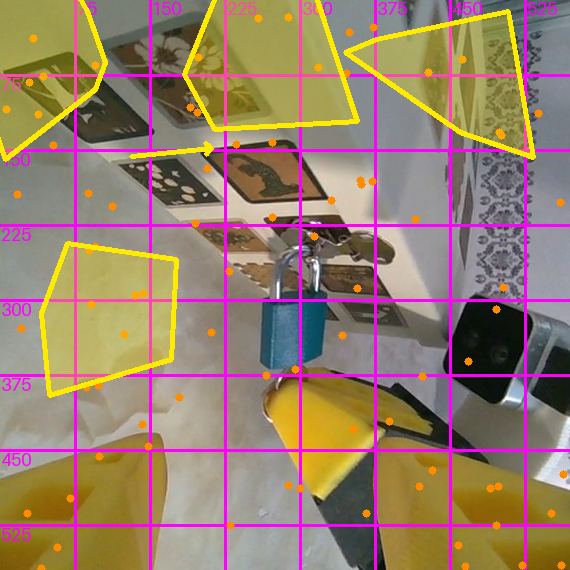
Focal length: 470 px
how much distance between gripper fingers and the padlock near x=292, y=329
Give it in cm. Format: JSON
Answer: {"value_cm": 6.9}
